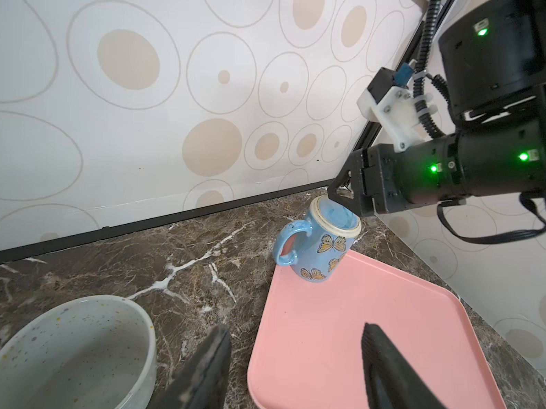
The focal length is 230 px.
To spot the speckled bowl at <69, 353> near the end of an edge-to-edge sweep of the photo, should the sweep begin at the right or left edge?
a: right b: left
a

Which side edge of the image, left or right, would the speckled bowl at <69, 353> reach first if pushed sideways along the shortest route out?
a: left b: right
a

